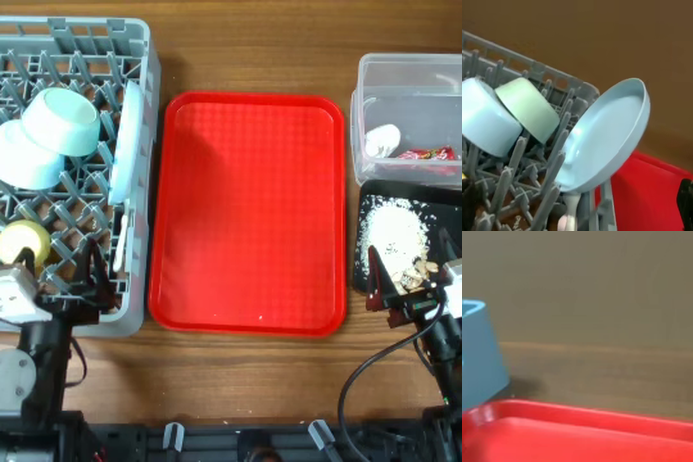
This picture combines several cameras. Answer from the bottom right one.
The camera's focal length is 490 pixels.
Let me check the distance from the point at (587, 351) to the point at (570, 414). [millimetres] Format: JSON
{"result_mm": 189}

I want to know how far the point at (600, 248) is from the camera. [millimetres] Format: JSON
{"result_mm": 642}

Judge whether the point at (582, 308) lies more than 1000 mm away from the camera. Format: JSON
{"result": false}

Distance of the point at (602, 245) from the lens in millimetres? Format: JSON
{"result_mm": 639}

